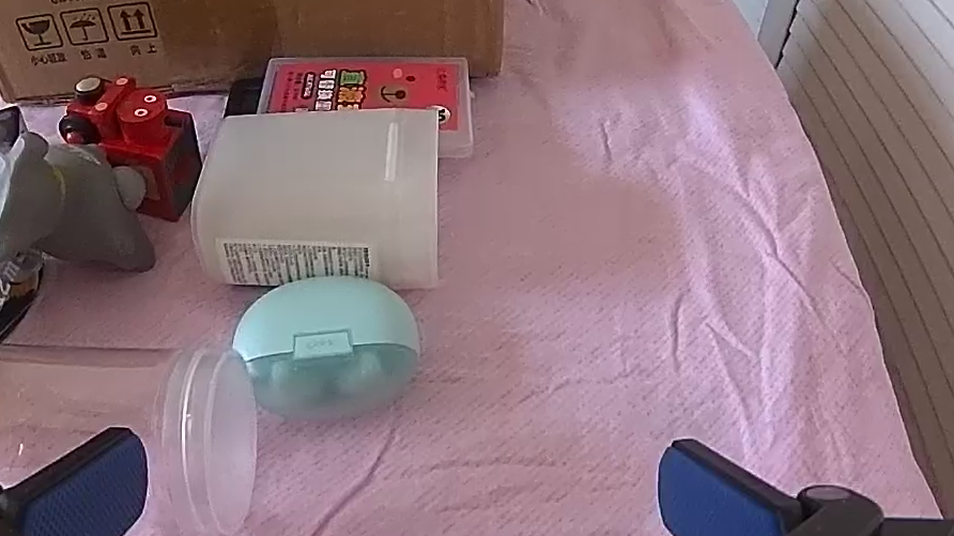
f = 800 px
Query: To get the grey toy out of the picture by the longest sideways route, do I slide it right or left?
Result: right
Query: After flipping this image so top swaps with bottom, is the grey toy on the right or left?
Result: left
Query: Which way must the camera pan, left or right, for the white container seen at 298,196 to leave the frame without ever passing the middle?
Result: right
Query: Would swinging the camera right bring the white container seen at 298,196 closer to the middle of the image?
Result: no
